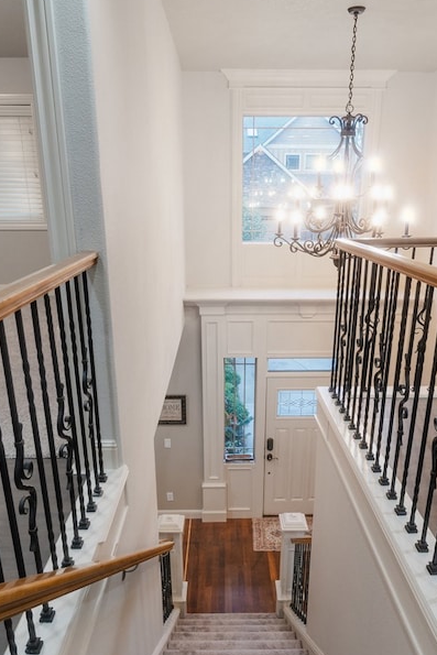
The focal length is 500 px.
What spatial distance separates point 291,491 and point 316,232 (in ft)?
13.7

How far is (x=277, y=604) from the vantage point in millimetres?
4684

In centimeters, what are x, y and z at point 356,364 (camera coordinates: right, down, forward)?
(71, 20, 258)

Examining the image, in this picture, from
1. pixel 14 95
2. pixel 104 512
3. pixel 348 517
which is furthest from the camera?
pixel 14 95

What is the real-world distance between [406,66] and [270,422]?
13.9ft

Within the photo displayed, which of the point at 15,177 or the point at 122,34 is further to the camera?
the point at 15,177

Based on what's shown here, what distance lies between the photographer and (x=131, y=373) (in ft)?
8.22

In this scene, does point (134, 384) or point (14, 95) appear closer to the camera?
point (134, 384)

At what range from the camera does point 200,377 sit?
6.18 m

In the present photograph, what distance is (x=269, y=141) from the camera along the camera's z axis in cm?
586

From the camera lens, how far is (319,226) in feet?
11.7

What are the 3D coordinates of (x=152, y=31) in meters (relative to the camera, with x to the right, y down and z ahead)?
(-0.41, -1.86, 3.39)

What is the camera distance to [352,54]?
14.4ft

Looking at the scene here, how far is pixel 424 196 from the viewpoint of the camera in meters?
5.94

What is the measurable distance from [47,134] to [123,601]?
2083mm

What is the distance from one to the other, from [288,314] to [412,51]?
2.82m

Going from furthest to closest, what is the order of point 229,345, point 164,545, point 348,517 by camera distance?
1. point 229,345
2. point 164,545
3. point 348,517

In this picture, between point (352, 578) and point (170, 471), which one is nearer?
point (352, 578)

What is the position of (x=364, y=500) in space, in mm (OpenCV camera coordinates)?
(633, 748, 2098)

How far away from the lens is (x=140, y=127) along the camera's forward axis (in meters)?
2.88

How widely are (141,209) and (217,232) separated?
10.6 ft

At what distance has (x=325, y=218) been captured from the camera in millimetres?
3630

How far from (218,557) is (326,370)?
2.66 meters
